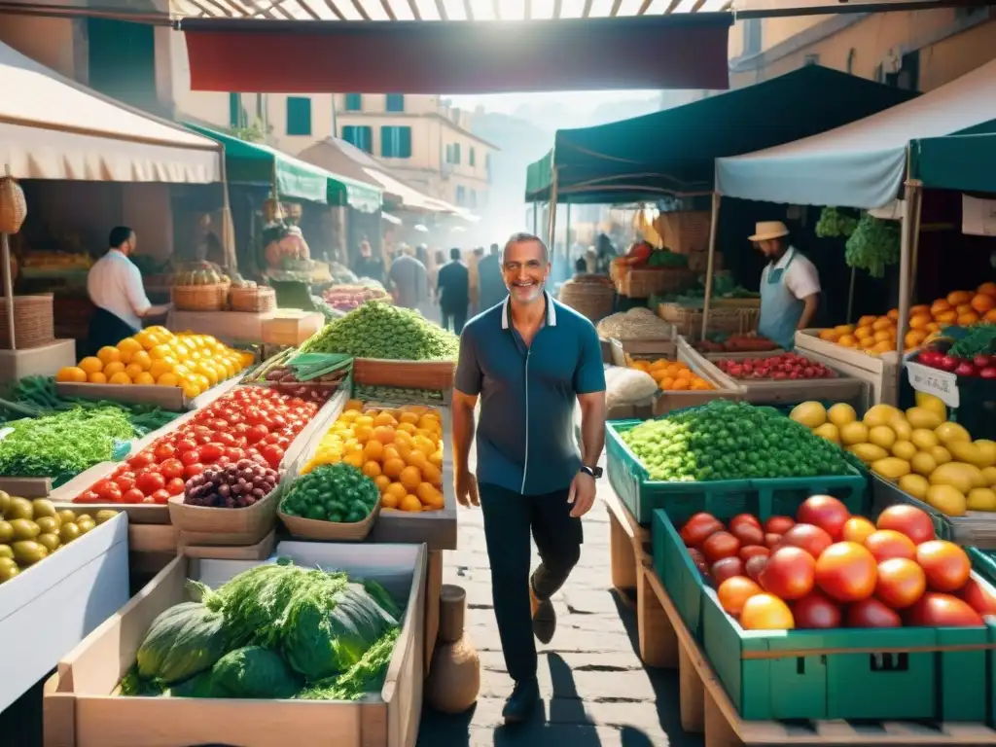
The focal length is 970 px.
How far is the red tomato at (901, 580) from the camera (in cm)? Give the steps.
Opposite edges: (900, 557), (900, 610)
Real size: about 18.5 cm
Size in pixels = 610 - 557 = 53 px
Distance = focal length * real size / size in pixels = 970 * 18.5 / 53 = 338.6 cm
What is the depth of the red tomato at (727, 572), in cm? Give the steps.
Opposite edges: (711, 577), (743, 562)
Real size: about 14.0 cm
Size in pixels = sqrt((743 - 711)^2 + (577 - 562)^2) = 35 px
Distance = focal length * real size / size in pixels = 970 * 14.0 / 35 = 388.0 cm
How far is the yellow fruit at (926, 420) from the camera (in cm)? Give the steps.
Opposite edges: (905, 417), (942, 420)
Real size: about 20.8 cm
Size in pixels = sqrt((942 - 905)^2 + (420 - 417)^2) = 37 px
Distance = focal length * real size / size in pixels = 970 * 20.8 / 37 = 545.3 cm
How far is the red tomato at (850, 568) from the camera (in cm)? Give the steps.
Opposite edges: (814, 572), (877, 573)
Real size: about 22.4 cm
Size in pixels = sqrt((877 - 814)^2 + (573 - 572)^2) = 63 px
Distance = focal length * real size / size in pixels = 970 * 22.4 / 63 = 344.9 cm
